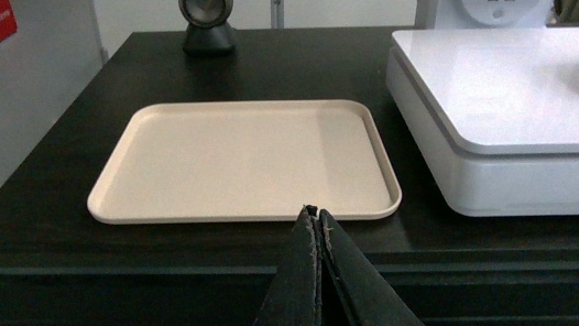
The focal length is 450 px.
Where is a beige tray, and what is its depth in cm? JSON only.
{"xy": [232, 161], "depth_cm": 49.7}
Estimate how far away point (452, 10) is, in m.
0.655
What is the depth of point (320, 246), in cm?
8.4
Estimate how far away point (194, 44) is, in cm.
76.1
